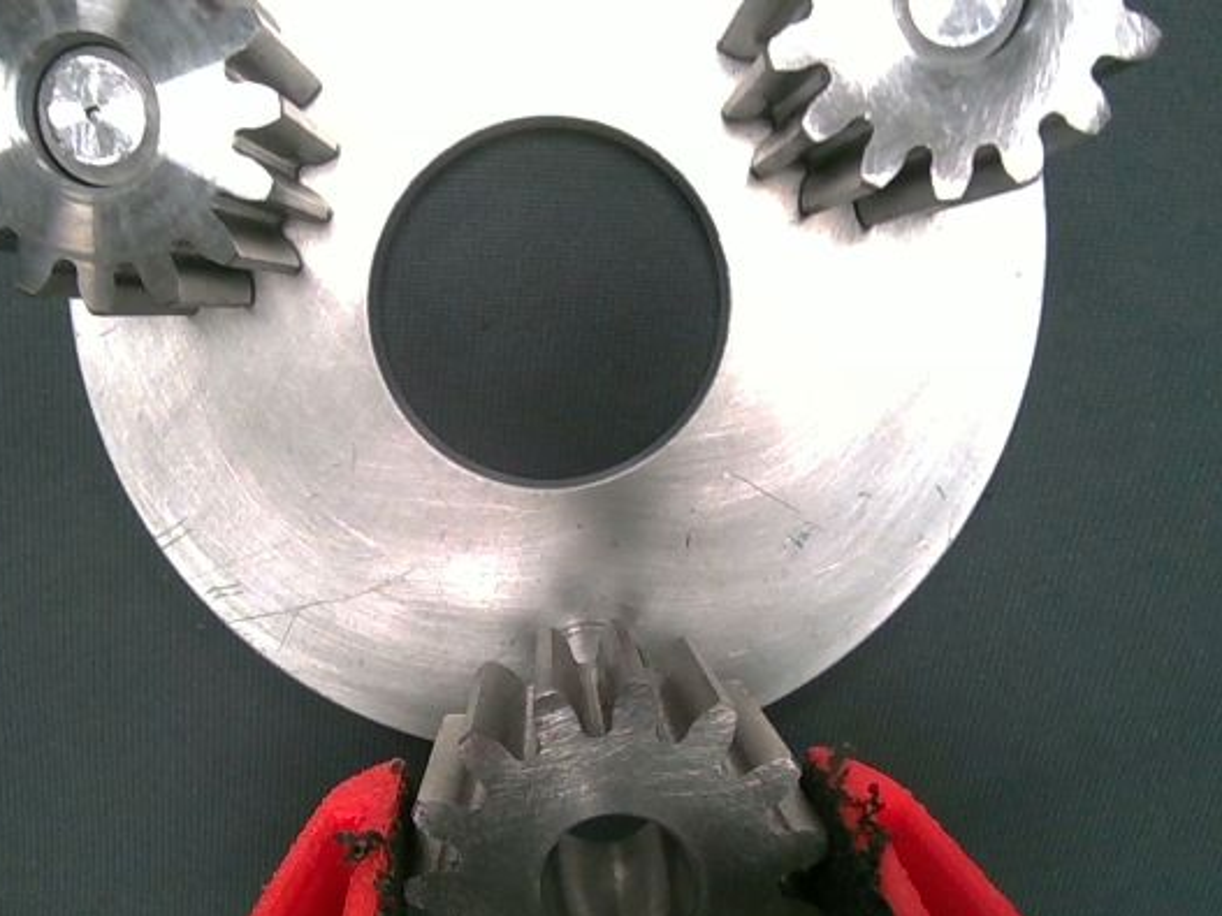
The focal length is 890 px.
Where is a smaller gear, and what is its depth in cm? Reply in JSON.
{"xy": [643, 903], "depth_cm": 9.3}
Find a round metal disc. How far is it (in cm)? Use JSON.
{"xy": [374, 566], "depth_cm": 13.5}
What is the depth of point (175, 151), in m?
0.096
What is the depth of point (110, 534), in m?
0.141
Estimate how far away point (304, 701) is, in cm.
14.7
